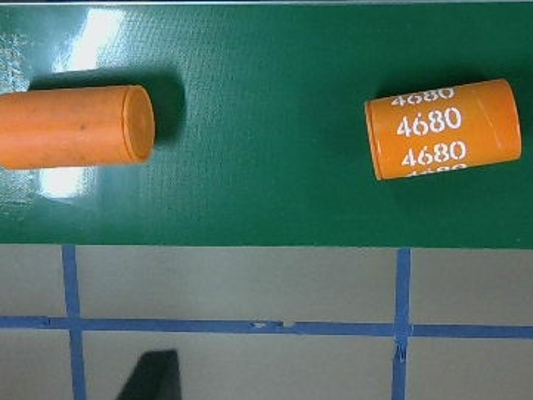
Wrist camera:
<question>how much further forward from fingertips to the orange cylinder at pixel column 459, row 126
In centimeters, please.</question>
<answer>Something like 22.1 cm.</answer>
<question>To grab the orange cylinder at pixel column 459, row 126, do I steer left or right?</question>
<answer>Looks like right.</answer>
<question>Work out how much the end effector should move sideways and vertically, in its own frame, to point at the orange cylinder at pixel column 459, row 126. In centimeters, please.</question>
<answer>Shift 5.7 cm to the right and 2.7 cm up.</answer>
